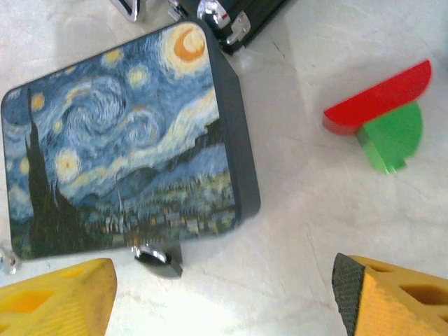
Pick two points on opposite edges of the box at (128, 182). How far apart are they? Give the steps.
Actual size ≈ 14.4 cm
Endpoints: (105, 51), (141, 253)
Size in pixels = √((141 - 105)² + (253 - 51)²) = 205 px
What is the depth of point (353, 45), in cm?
20.1
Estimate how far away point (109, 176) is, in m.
0.171
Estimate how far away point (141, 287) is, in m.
0.245
